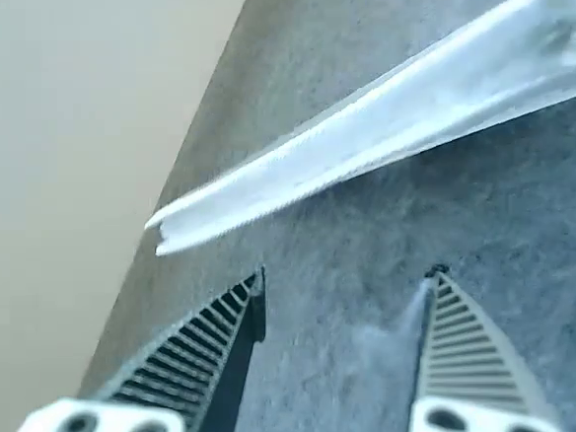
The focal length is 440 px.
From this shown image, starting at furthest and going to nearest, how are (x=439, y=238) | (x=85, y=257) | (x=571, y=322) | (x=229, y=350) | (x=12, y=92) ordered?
(x=85, y=257)
(x=12, y=92)
(x=439, y=238)
(x=571, y=322)
(x=229, y=350)

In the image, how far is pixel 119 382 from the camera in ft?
0.282

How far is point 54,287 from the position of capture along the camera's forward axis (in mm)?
457

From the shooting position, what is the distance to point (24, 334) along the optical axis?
452 millimetres

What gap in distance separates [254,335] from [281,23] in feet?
1.148

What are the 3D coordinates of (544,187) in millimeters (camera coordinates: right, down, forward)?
(108, -12, 191)

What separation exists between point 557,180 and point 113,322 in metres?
0.428

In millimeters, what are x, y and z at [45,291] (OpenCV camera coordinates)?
(-248, 77, 453)

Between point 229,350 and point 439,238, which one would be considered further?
point 439,238

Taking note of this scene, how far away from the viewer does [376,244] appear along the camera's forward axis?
245 mm

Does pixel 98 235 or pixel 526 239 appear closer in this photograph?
pixel 526 239

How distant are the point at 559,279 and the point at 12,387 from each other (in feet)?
1.662

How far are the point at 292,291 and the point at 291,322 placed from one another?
0.019 m

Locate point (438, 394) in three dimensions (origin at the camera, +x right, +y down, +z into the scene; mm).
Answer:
(28, 33, 85)

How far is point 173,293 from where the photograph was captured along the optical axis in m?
0.390

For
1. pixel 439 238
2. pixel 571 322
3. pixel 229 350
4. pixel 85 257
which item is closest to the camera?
pixel 229 350

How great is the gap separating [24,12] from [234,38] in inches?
7.63

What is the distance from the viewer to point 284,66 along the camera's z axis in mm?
375

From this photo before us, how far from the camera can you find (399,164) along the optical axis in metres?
0.250

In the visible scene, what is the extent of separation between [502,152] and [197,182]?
0.924ft

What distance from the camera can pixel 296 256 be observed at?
0.936 ft

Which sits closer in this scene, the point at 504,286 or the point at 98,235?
the point at 504,286

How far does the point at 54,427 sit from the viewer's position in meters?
0.072
